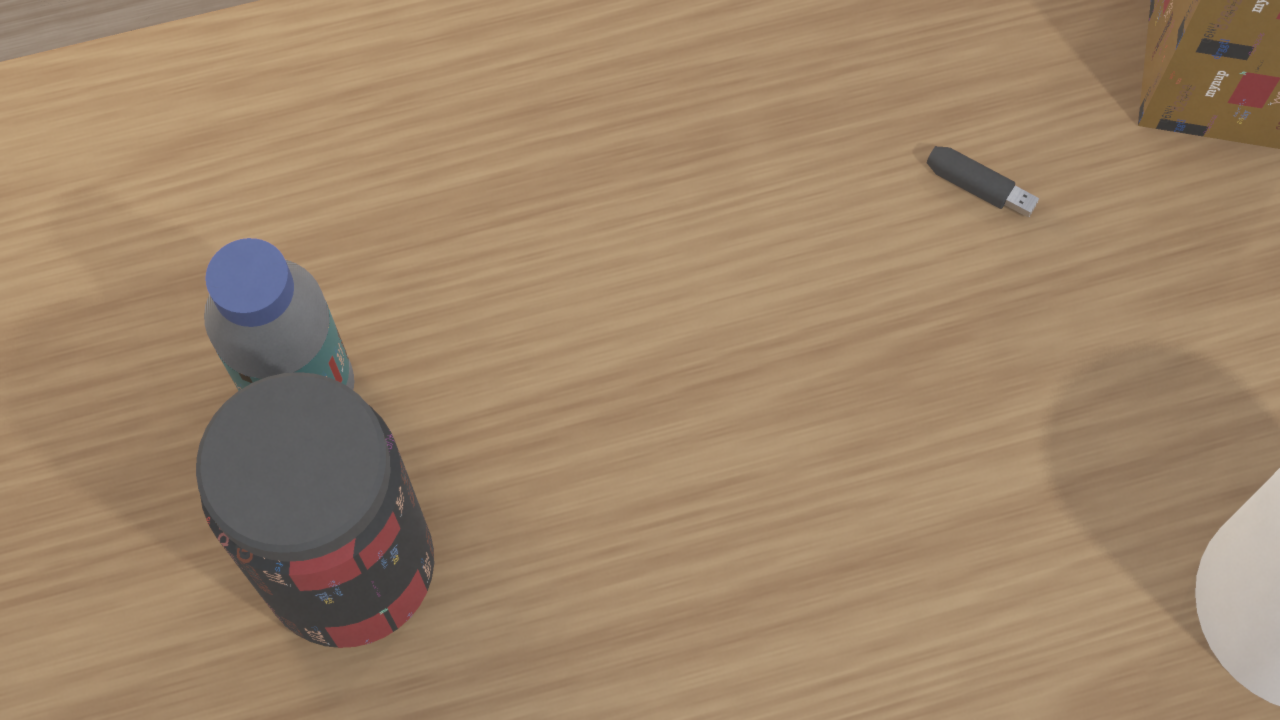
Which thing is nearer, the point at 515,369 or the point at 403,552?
the point at 403,552

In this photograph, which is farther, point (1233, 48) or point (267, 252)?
point (1233, 48)

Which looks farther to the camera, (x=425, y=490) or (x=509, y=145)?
(x=509, y=145)

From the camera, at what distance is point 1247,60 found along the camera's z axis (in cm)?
76.2

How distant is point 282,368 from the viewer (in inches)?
27.76

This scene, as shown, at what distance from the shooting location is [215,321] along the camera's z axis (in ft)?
2.283

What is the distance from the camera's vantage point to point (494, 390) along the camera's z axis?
779mm

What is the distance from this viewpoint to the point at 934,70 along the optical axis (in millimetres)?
836

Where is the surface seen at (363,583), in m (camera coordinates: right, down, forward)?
(-0.099, 0.080, 0.664)

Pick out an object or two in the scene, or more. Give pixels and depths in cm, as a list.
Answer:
- plug (980, 180): 80.1 cm

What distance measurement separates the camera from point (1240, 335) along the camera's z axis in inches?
31.00

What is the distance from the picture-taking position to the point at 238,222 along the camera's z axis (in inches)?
31.85

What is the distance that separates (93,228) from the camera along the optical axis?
31.82 inches

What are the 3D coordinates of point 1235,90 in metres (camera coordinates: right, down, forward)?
(0.251, -0.114, 0.784)

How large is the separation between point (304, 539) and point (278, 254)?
12.0cm

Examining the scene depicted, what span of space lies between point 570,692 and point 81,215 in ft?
0.988

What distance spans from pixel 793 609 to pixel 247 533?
0.234 meters

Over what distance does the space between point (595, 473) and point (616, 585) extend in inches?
1.90
